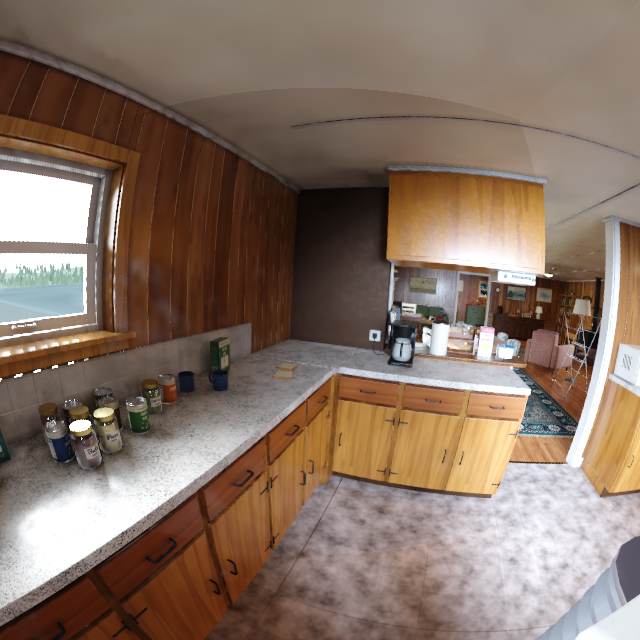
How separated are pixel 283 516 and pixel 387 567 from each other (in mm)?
642

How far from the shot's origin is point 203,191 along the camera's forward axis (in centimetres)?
137.1

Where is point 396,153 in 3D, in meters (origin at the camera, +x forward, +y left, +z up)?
(1.509, -0.449, 0.978)

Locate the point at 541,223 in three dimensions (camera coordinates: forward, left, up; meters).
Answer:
(1.418, -1.384, 0.603)

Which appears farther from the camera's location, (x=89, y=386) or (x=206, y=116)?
(x=206, y=116)

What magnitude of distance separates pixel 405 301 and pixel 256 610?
9.916m

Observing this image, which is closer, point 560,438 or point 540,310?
point 560,438

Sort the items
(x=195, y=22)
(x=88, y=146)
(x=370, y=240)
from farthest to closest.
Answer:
1. (x=370, y=240)
2. (x=88, y=146)
3. (x=195, y=22)

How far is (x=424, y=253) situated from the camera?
5.620ft

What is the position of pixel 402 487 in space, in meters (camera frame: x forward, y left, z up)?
(1.863, -0.602, -1.222)

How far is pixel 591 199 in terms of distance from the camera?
1.368m

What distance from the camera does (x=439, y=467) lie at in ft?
5.479

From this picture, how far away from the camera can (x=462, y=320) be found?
471.93 inches

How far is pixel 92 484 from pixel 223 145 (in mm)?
1671

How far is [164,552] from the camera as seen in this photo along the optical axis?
52.7 cm

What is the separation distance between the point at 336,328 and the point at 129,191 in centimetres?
184.6

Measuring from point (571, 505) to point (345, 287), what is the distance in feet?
8.440

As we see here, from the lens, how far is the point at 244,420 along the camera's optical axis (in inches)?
41.18

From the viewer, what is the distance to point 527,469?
189.6 cm

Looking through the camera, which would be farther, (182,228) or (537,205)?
(537,205)

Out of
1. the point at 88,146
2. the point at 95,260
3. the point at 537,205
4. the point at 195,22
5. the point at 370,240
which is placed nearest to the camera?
the point at 195,22

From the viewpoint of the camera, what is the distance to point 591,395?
172.9 cm

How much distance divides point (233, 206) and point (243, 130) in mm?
474
